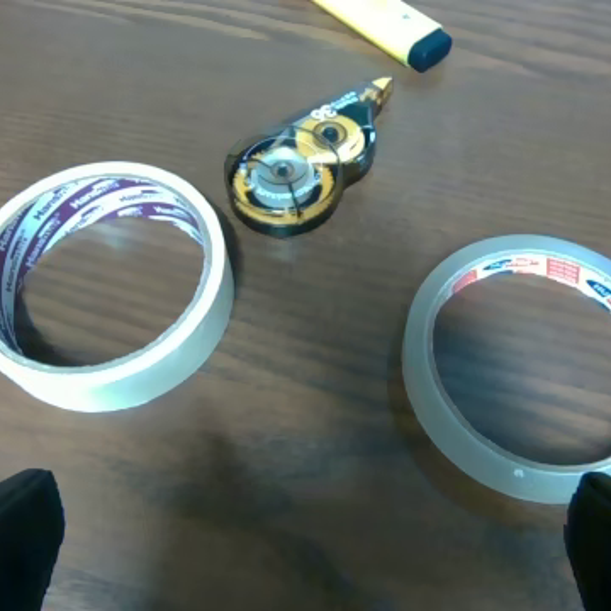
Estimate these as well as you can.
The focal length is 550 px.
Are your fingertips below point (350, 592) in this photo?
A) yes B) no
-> B
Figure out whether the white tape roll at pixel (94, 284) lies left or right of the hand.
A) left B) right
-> A
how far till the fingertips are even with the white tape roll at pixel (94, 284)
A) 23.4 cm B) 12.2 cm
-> B
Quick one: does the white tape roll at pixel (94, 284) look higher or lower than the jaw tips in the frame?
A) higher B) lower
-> A
